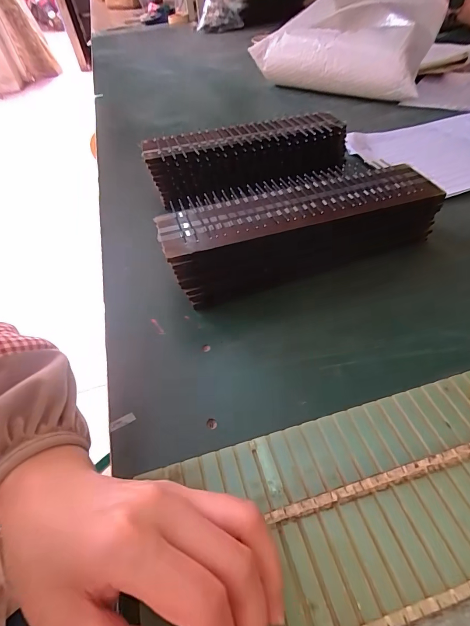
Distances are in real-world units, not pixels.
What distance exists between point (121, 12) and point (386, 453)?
2281 millimetres

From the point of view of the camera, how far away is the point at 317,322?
12.01 inches

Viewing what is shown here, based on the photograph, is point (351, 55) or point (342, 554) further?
point (351, 55)

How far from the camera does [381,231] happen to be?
0.324 m

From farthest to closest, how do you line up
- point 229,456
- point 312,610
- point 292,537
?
point 229,456 > point 292,537 > point 312,610

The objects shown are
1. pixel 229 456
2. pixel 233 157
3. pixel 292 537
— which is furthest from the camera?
pixel 233 157

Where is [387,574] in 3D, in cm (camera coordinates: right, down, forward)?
(7.9, 13.6, 17.2)

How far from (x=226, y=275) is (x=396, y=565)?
9.15 inches

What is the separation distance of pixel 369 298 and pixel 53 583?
298mm

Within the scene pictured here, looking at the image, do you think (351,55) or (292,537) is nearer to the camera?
(292,537)

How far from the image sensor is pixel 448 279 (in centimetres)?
32.4

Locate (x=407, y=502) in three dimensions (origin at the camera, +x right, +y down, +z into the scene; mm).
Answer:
(101, 111, 194)

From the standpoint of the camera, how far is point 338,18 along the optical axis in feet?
2.296

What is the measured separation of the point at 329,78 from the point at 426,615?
834 mm

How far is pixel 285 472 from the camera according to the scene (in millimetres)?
212

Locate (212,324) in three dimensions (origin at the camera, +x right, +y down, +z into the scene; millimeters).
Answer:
(-21, 10, 307)

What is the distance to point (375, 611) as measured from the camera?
163 millimetres

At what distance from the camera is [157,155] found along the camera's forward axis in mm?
410

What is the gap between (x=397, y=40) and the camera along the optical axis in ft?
1.940

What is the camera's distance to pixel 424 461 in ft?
0.676

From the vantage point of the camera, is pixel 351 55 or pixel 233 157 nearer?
pixel 233 157

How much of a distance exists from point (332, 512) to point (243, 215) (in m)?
0.241

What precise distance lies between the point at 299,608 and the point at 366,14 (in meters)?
0.944
